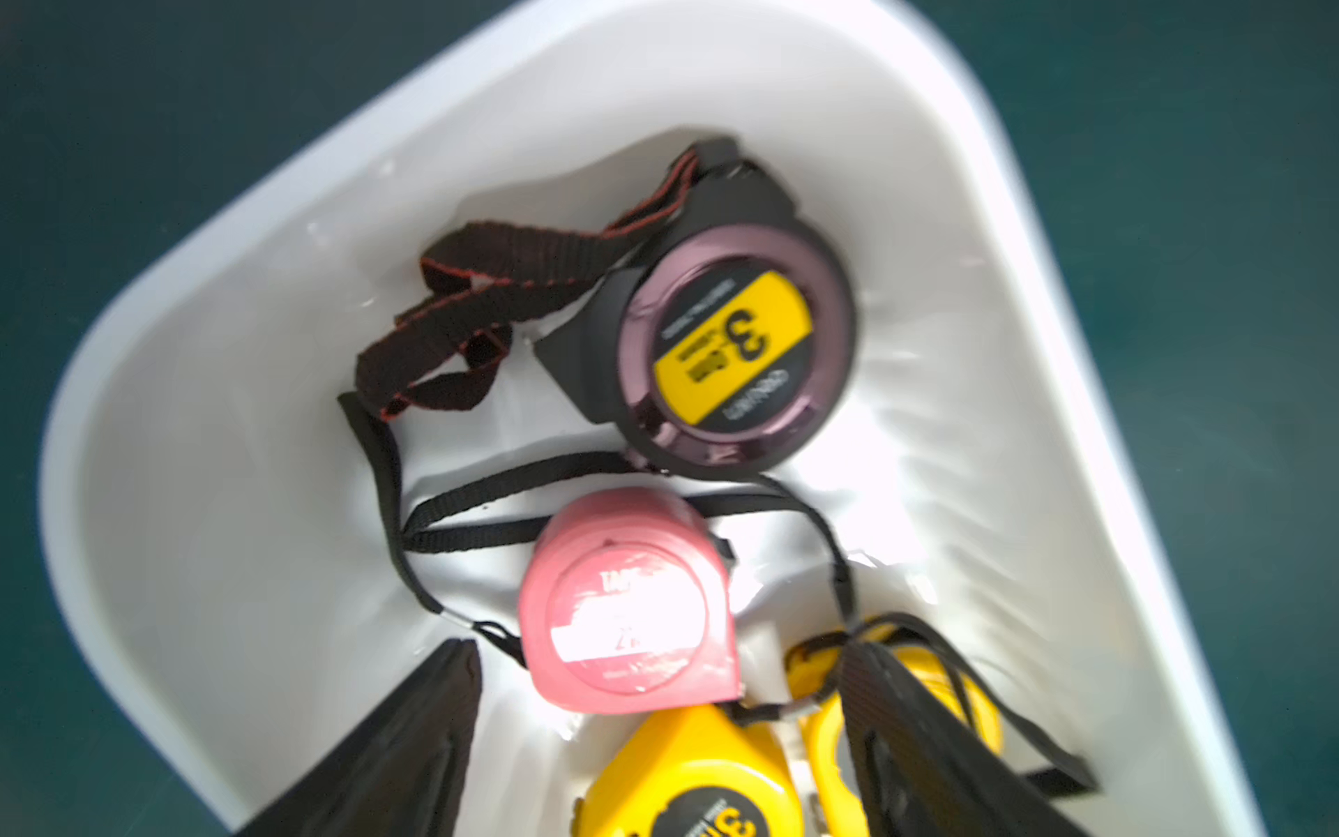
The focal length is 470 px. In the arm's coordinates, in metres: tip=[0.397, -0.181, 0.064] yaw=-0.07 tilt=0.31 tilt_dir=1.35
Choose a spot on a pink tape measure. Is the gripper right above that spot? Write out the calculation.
Pink tape measure: at (627, 605)
Spot straight below the gripper: (659, 605)
Gap right in the image ≈ -0.008 m
Gap up in the image ≈ -0.001 m
Image right, in the arm's axes = (cos(yaw), sin(yaw)) = (cos(-0.07), sin(-0.07)) = (0.998, -0.070)
Image up, in the arm's axes = (-sin(yaw), cos(yaw)) = (0.070, 0.998)
Move = gap right × image right + gap up × image up = -0.008 × (0.998, -0.070) + (-0.001) × (0.070, 0.998) = (-0.008, 0.000) m
Goal = tip + move = (0.397, -0.181) + (-0.008, 0.000) = (0.389, -0.181) m
Distance to move = √((-0.008)² + 0.000²) = 0.008 m
Lined up (within 0.02 m)? 0.008 < 0.02, so yes
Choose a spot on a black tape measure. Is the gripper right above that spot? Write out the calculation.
Black tape measure: at (732, 347)
Spot straight below the gripper: (659, 605)
Gap right in the image ≈ 0.015 m
Gap up in the image ≈ 0.060 m
Image right, in the arm's axes = (cos(yaw), sin(yaw)) = (cos(-0.07), sin(-0.07)) = (0.998, -0.070)
Image up, in the arm's axes = (-sin(yaw), cos(yaw)) = (0.070, 0.998)
Move = gap right × image right + gap up × image up = 0.015 × (0.998, -0.070) + 0.060 × (0.070, 0.998) = (0.019, 0.059) m
Goal = tip + move = (0.397, -0.181) + (0.019, 0.059) = (0.416, -0.122) m
Distance to move = √(0.019² + 0.059²) = 0.062 m
Lined up (within 0.02 m)? 0.062 ≥ 0.02, so no
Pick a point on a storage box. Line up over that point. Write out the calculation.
Storage box: at (146, 377)
Spot straight below the gripper: (659, 605)
Gap right in the image ≈ -0.083 m
Gap up in the image ≈ 0.057 m
Image right, in the arm's axes = (cos(yaw), sin(yaw)) = (cos(-0.07), sin(-0.07)) = (0.998, -0.070)
Image up, in the arm's axes = (-sin(yaw), cos(yaw)) = (0.070, 0.998)
Move = gap right × image right + gap up × image up = -0.083 × (0.998, -0.070) + 0.057 × (0.070, 0.998) = (-0.079, 0.063) m
Goal = tip + move = (0.397, -0.181) + (-0.079, 0.063) = (0.318, -0.118) m
Distance to move = √((-0.079)² + 0.063²) = 0.101 m
Already lined up (within 0.02 m)? 0.101 ≥ 0.02, so no
